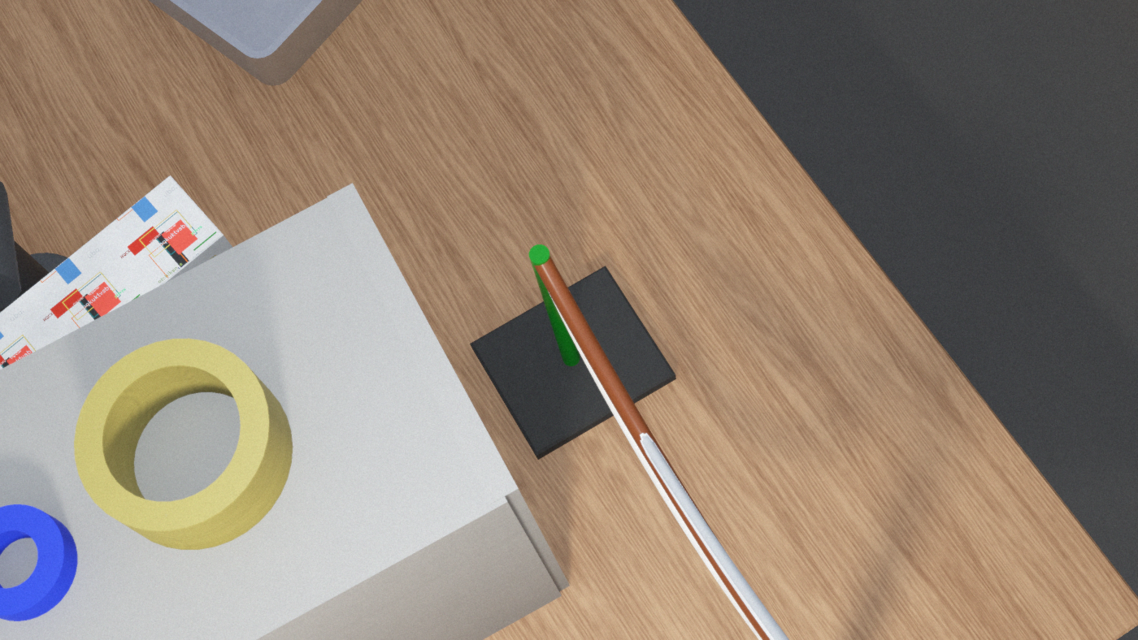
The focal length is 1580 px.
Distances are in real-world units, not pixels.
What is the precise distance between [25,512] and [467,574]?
10.09 inches

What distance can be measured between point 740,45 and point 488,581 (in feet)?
3.319

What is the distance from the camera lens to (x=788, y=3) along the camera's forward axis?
5.308 feet

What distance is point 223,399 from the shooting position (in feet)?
2.967

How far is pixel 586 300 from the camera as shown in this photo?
1.189 m

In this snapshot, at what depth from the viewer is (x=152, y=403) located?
2.932ft

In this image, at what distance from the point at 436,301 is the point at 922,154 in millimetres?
555

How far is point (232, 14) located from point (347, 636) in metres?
0.605

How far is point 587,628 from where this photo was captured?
1119mm

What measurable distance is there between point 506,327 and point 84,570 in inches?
15.90

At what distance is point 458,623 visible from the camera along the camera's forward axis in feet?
3.432

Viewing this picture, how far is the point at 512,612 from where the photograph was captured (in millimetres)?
1098

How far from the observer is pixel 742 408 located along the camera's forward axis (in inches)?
45.78

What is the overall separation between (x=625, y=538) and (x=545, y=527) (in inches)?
2.30

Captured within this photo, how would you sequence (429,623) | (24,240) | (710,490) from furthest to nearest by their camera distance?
1. (24,240)
2. (710,490)
3. (429,623)

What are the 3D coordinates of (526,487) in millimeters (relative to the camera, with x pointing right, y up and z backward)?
(-31, -123, -1159)

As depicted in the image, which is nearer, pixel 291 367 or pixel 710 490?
pixel 291 367

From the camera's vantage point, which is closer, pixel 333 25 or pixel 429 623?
pixel 429 623

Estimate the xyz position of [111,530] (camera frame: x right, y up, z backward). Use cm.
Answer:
(-25.5, -11.8, -88.4)

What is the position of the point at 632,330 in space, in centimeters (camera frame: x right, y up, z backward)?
(4.7, -0.8, -117.7)

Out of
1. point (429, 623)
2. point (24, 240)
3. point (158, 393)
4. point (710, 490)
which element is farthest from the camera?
point (24, 240)

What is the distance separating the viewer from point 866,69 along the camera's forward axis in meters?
1.528

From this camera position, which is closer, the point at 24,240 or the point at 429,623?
the point at 429,623
